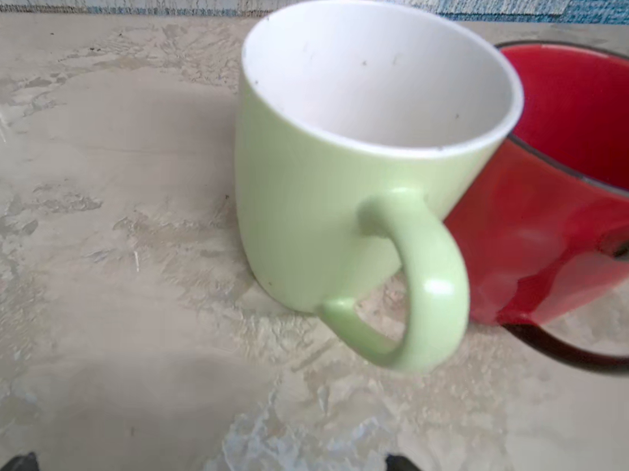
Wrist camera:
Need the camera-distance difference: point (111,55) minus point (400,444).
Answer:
11.4 cm.
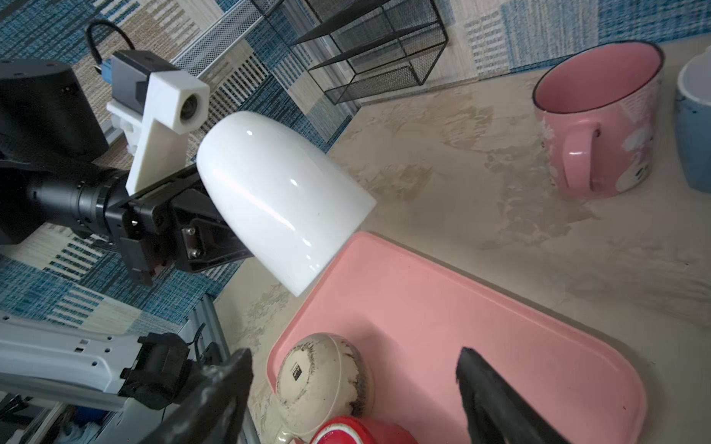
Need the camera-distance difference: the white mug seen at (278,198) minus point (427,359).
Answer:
-15.0 cm.
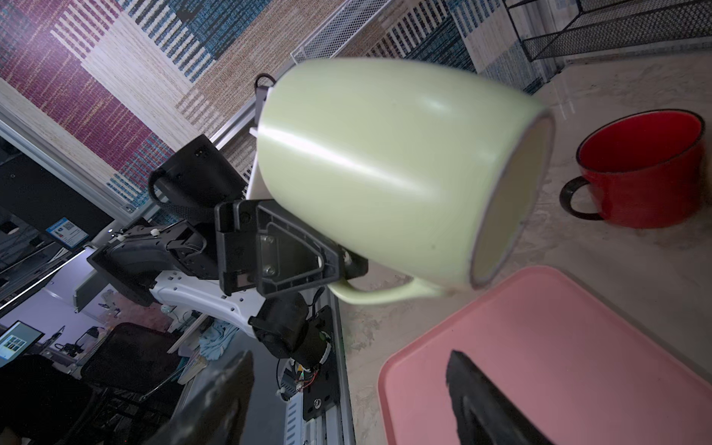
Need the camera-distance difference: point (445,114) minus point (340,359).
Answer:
-37.1 cm.
